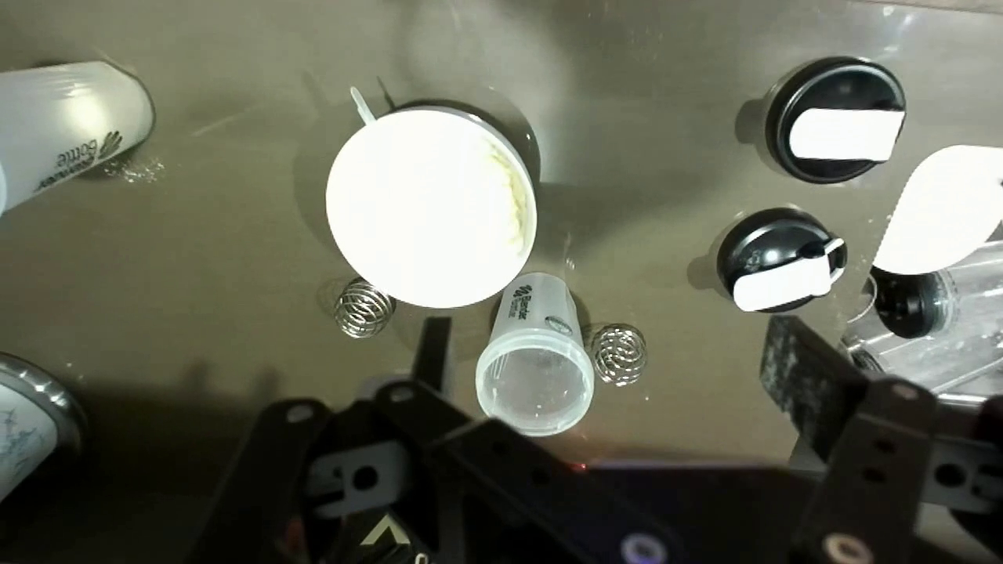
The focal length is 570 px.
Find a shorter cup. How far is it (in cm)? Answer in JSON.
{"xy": [536, 338], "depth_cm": 41.9}
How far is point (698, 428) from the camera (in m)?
0.612
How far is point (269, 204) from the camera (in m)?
0.527
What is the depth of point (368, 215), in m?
0.454
